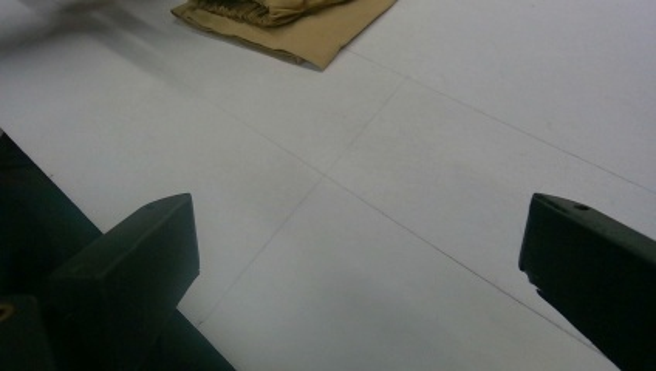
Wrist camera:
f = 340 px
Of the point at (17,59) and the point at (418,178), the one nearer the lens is the point at (418,178).
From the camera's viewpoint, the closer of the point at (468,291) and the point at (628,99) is the point at (468,291).
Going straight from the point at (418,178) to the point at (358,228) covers 47 millimetres.
